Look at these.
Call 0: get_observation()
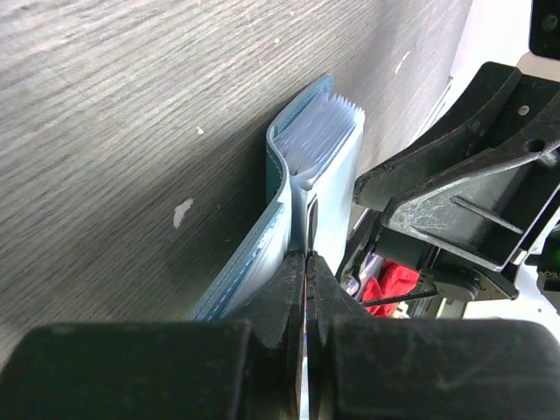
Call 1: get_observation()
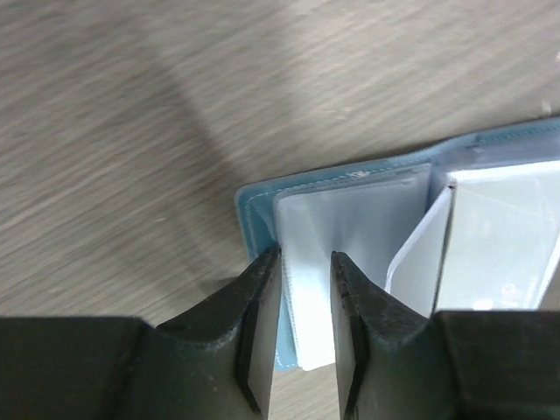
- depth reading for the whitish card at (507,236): 15.0 cm
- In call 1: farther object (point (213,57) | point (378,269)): point (378,269)
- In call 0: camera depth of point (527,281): 35.0 cm
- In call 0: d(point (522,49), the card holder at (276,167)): 52.4 cm
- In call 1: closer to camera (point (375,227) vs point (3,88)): point (3,88)
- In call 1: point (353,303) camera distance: 8.9 cm
